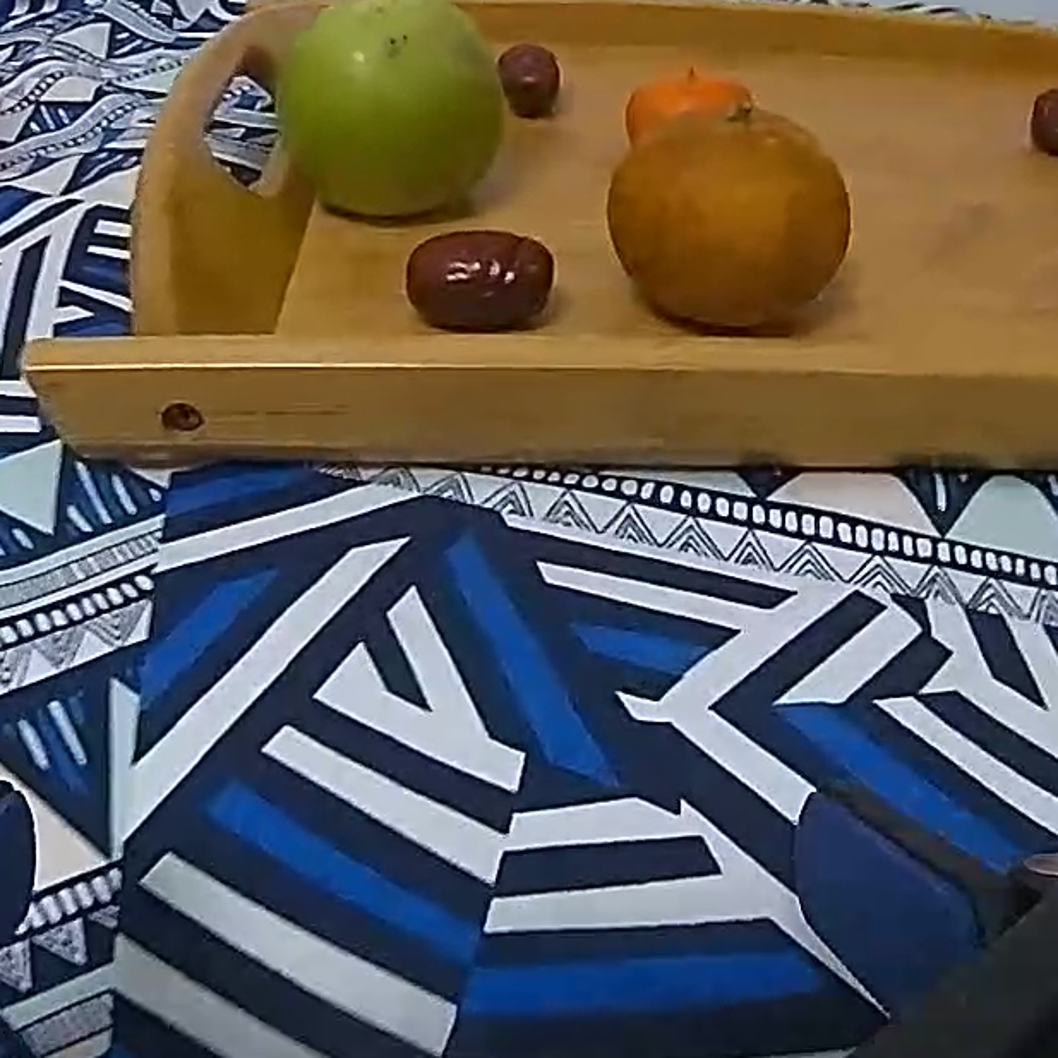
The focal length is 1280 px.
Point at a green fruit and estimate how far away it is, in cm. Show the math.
Location: (388, 86)
Edge pixels: (278, 121), (502, 89)
Apparent size = √((502 − 278)² + (121 − 89)²) = 226 px
Physical size ≈ 5.6 cm
Distance from the camera = focal length × physical size / apparent size = 1280 × 5.6 / 226 = 31.7 cm
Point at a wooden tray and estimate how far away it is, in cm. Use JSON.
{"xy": [225, 256], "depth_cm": 28.3}
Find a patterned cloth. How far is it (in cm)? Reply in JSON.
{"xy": [444, 775], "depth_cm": 19.8}
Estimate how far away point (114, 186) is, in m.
0.38
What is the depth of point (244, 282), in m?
0.28
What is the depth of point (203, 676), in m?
0.22
